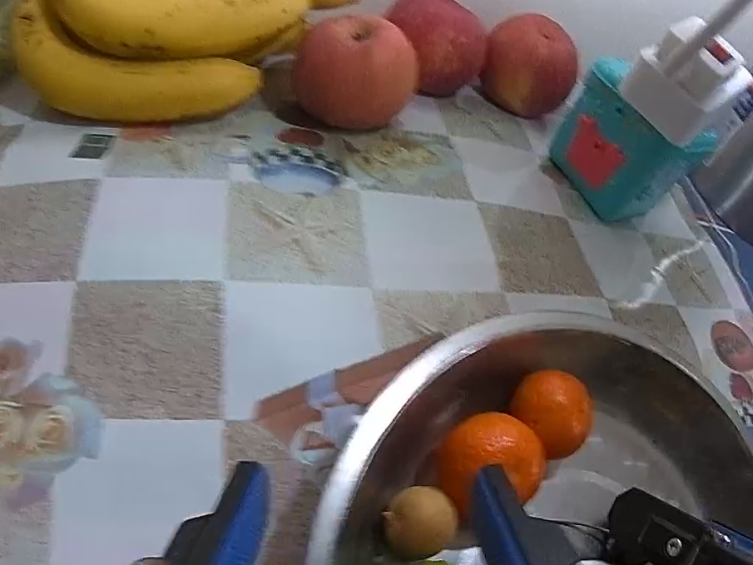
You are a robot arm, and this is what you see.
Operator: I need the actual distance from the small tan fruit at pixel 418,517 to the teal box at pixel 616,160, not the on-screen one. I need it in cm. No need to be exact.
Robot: It comes to 24 centimeters.
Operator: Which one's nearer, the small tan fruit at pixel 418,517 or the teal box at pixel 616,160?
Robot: The small tan fruit is closer.
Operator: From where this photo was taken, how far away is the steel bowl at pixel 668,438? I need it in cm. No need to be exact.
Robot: It's about 22 centimeters away.
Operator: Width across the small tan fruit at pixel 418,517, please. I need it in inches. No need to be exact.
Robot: Close to 1 inch.
